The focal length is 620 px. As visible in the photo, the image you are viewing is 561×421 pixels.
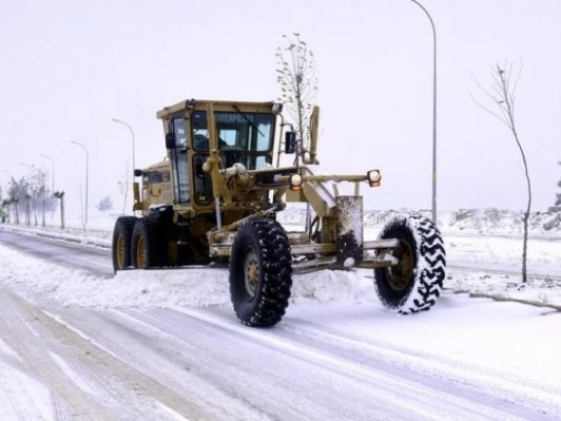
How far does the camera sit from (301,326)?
6.63 m

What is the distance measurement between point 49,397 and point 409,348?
2959 mm

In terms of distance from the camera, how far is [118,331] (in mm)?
6640

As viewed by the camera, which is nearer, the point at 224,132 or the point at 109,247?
the point at 224,132

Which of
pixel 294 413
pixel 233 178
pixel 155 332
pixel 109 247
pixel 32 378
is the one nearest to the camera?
pixel 294 413

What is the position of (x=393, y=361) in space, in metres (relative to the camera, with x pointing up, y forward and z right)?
(-1.23, 5.10, 0.93)

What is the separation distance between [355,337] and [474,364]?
1.37m

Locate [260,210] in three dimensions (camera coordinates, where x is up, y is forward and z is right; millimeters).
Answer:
(0, 9443, -295)

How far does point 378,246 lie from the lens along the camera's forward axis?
724 centimetres

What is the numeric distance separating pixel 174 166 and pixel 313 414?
23.2ft

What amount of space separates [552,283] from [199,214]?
5.69 m

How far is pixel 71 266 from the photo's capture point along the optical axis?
1548 cm

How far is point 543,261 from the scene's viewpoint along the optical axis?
628 inches

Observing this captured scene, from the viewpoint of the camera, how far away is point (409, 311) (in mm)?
6998

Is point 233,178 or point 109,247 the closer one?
point 233,178

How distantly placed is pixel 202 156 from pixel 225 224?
113cm

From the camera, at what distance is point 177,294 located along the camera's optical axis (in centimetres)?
866

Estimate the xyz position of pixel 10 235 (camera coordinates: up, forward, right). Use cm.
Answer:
(-145, 3593, -1547)

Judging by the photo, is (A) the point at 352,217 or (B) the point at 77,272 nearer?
(A) the point at 352,217

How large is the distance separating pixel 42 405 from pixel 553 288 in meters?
7.61

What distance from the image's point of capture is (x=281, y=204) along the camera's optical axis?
9376mm

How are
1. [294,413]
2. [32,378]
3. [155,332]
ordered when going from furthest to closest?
[155,332], [32,378], [294,413]

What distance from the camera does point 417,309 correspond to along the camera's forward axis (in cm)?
696
